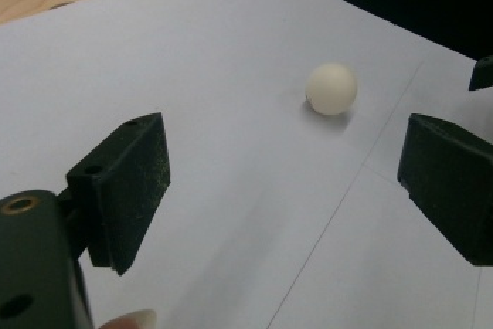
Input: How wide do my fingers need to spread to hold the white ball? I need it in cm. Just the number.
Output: 3.7
